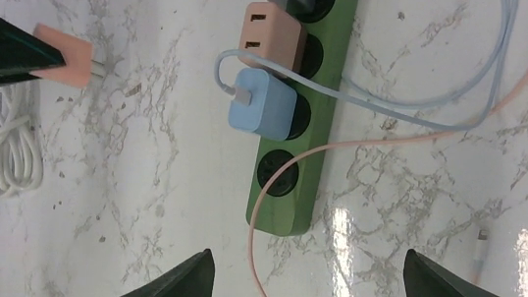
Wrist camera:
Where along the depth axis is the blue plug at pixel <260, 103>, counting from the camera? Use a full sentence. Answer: Looking through the camera, the blue plug at pixel <260, 103> is about 25.5 cm away.
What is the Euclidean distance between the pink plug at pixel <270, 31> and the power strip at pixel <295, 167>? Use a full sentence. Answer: The 3D distance between the pink plug at pixel <270, 31> and the power strip at pixel <295, 167> comes to 9.6 cm.
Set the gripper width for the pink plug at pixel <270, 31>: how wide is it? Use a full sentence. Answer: For the pink plug at pixel <270, 31>, the width is 4.8 cm.
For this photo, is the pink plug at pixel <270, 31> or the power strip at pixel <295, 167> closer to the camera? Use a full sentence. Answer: Between the pink plug at pixel <270, 31> and the power strip at pixel <295, 167>, the one more in the foreground is the pink plug.
